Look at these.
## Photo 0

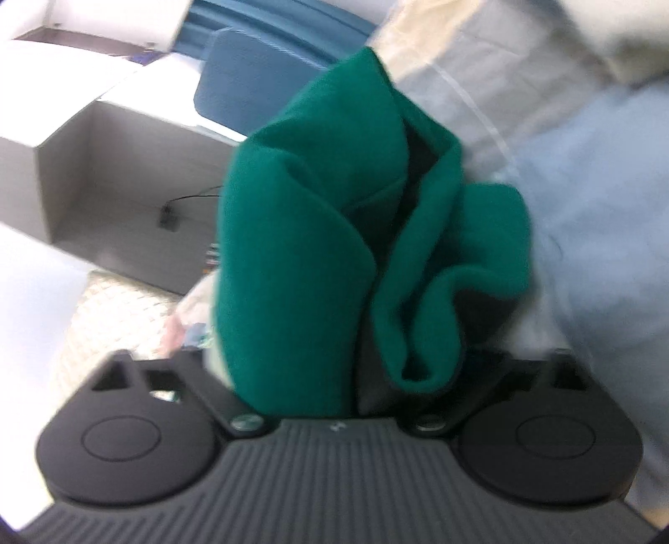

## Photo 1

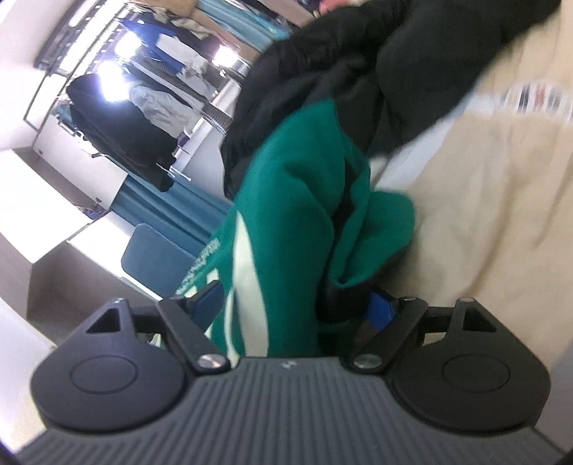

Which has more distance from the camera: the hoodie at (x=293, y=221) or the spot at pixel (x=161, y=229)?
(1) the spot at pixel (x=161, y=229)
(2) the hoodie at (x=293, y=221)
1

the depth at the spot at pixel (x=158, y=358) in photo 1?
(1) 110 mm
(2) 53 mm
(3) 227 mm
2

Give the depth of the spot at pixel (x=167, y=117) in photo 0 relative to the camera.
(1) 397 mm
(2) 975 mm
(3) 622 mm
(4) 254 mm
2

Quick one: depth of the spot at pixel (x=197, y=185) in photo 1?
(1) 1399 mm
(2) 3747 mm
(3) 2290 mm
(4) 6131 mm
3

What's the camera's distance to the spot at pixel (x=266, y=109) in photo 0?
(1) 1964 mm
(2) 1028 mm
2

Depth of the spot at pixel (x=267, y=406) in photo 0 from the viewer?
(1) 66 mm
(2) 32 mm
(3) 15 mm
1

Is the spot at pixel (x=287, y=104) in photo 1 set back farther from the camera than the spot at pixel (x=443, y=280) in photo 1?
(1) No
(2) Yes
2

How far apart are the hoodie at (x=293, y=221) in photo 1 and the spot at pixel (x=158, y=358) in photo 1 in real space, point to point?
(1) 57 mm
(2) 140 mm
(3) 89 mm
3

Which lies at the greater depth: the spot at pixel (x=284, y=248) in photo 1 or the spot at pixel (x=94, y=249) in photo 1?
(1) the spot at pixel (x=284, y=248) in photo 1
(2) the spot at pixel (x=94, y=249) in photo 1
2

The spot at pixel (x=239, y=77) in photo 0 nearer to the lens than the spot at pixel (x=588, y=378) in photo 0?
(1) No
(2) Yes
1

